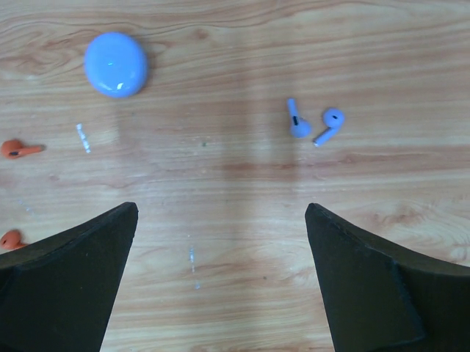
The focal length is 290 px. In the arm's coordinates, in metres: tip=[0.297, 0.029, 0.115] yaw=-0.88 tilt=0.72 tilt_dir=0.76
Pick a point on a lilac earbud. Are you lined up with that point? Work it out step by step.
Lilac earbud: at (333, 116)
Where the gripper would land, going straight down: (231, 178)
Gap right in the picture ≈ 0.083 m
Gap up in the picture ≈ 0.053 m
Picture right, in the arm's axes = (cos(yaw), sin(yaw)) = (cos(-0.88), sin(-0.88)) = (0.637, -0.771)
Picture up, in the arm's axes = (-sin(yaw), cos(yaw)) = (0.771, 0.637)
Move = gap right * picture right + gap up * picture up = 0.083 * (0.637, -0.771) + 0.053 * (0.771, 0.637) = (0.094, -0.030) m
Goal = tip + move = (0.297, 0.029) + (0.094, -0.030) = (0.391, -0.001) m
Length of the move = sqrt(0.094^2 + (-0.030)^2) = 0.099 m
Lined up (within 0.02 m)? 0.099 >= 0.02, so no
